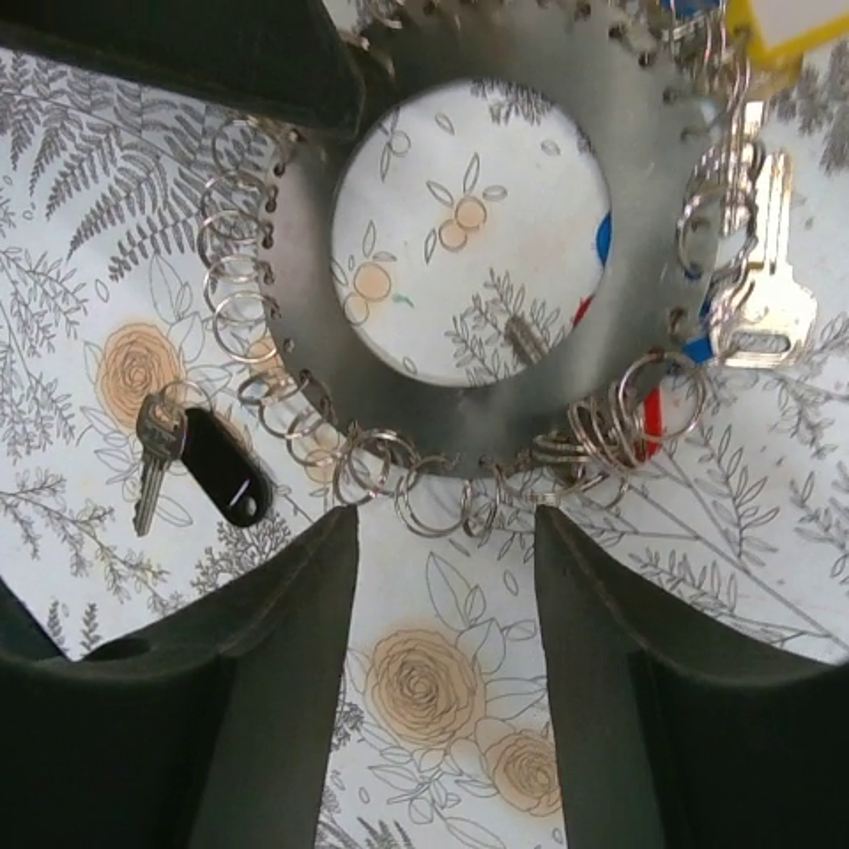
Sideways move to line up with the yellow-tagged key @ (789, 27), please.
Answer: right: 8.3 cm
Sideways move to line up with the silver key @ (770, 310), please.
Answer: right: 8.2 cm
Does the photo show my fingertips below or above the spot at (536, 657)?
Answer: above
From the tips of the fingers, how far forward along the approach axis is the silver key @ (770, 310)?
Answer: 5.6 cm
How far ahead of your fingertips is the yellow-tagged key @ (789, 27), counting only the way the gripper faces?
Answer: 10.1 cm
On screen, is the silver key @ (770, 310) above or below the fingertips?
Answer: above
